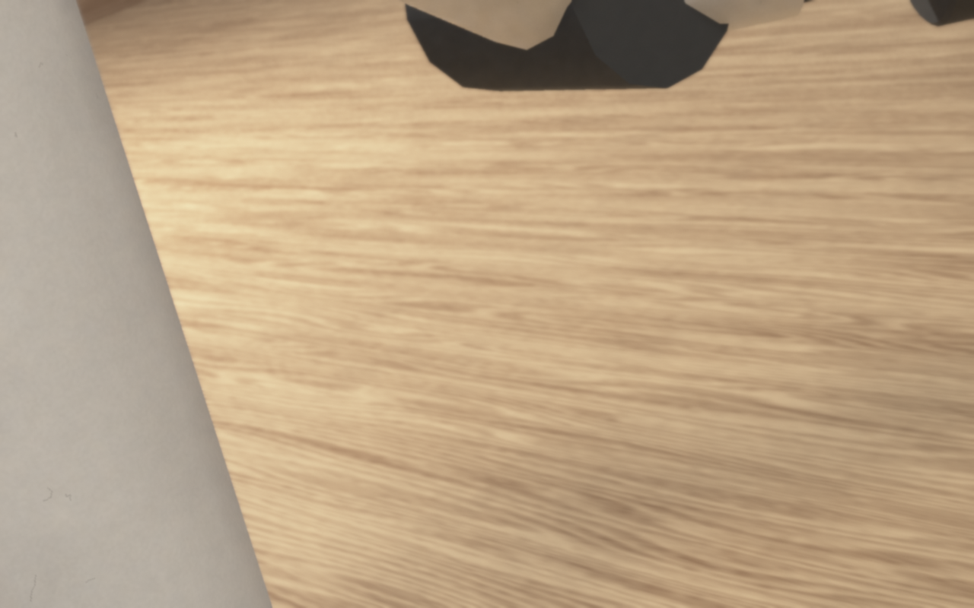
[request] Need to know if the spot at (855, 262) is further from the camera than the spot at (206, 8).
[reply] no
[request] Check: the spot at (703, 175) nearer than 3 metres to camera?
[reply] yes
[request] What's the front-to-back distance from the spot at (200, 369) to the spot at (592, 93), relative to the camera? Reply in plain English.
[reply] Taking the spot at (200, 369) as the reference, the spot at (592, 93) is farther away by 0.42 metres.
